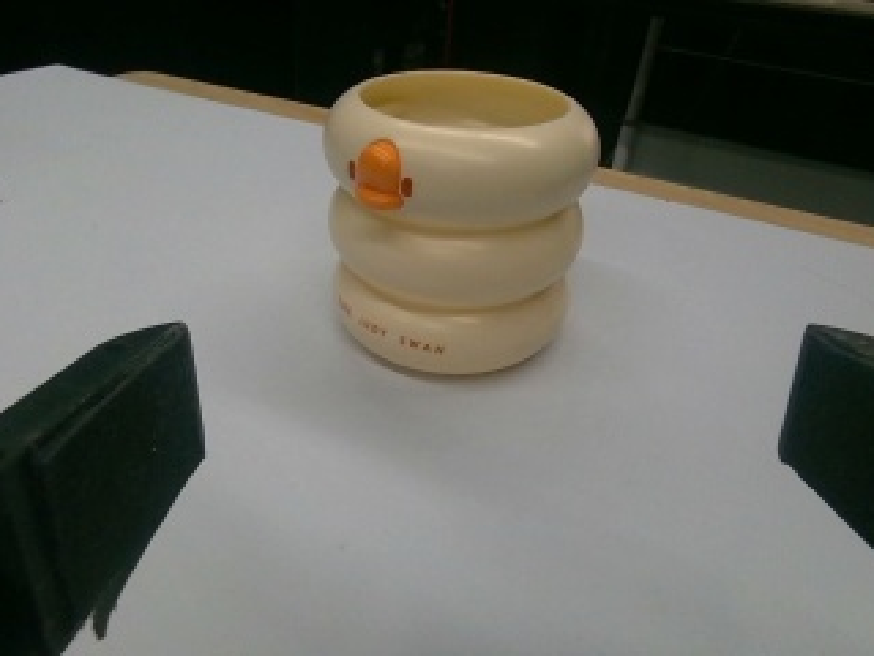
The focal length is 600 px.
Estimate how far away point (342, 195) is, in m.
0.225
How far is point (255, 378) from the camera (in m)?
0.236
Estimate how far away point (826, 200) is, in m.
1.464
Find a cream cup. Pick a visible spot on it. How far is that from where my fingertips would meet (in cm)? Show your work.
Where the fingertips would meet: pixel (488, 362), depth ~ 11.2 cm
Cream cup: pixel (460, 148), depth ~ 18.5 cm
Ahead = object depth - fingertip depth = 18.5 - 11.2 = 7.3 cm
Right of the fingertips ~ -0.3 cm
Down from the fingertips ~ -6.2 cm
Distance = sqrt(ahead**2 + right**2 + down**2) = sqrt(7.3**2 + (-0.3)**2 + (-6.2)**2) = 9.6 cm
